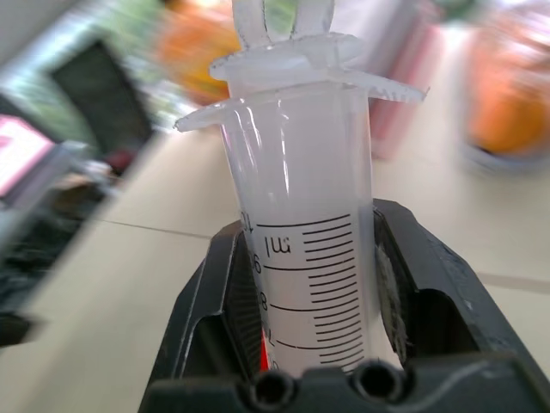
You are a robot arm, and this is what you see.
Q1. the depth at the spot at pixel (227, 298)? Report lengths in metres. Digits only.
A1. 0.064

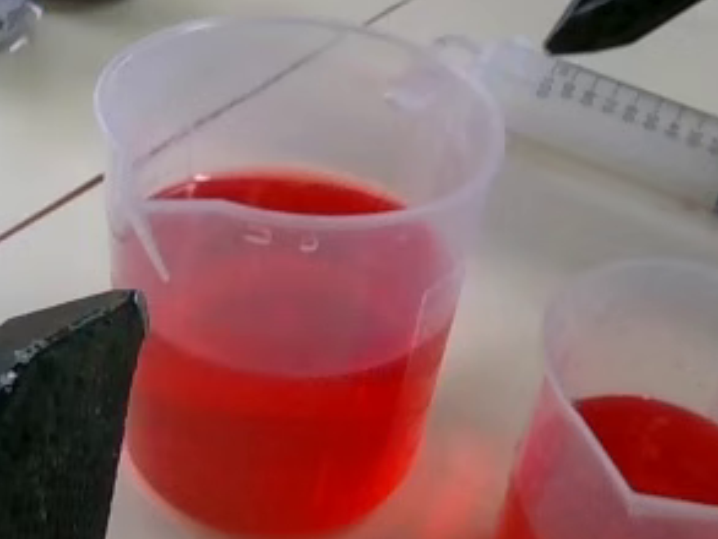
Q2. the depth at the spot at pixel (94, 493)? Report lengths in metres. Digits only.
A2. 0.085

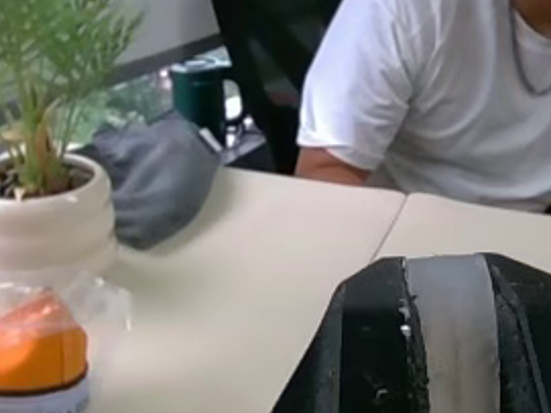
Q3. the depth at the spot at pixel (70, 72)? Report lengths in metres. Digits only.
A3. 0.484

